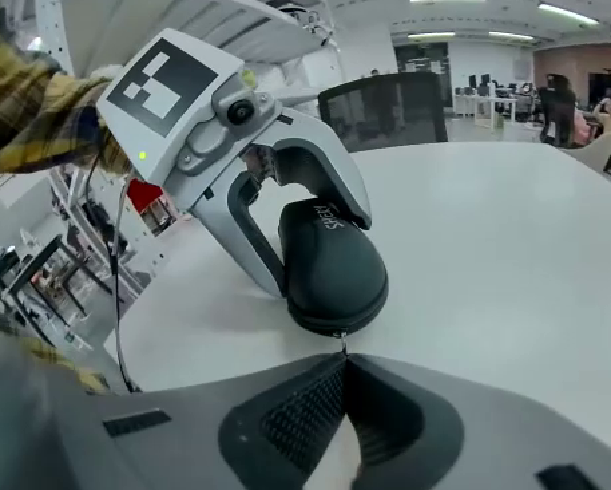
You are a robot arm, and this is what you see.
How far off is the case at (334,263) from whoever took this picture? Measure in cm. 11.8 cm
Which has the larger distance to the camera, the point at (165,281) or the point at (195,194)? The point at (165,281)
Please tell me the depth of the point at (310,309) as seen from the camera. Measure in cm. 11.0 cm
